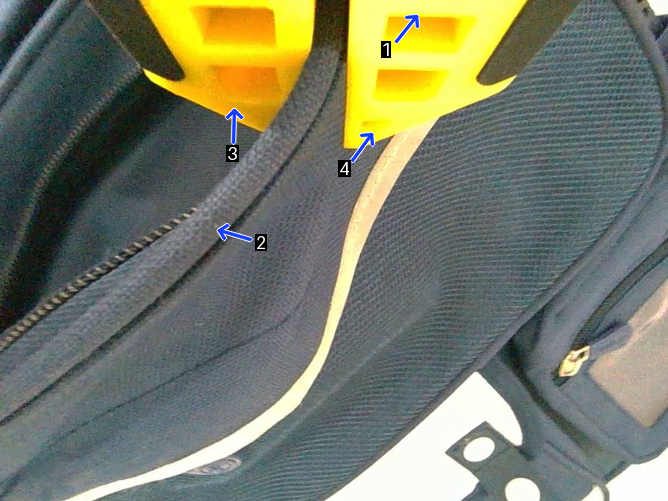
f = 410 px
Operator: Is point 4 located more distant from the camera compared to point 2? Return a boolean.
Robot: True
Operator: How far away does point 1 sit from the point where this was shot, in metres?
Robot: 0.060
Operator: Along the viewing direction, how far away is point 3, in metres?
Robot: 0.073
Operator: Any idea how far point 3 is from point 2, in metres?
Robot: 0.025
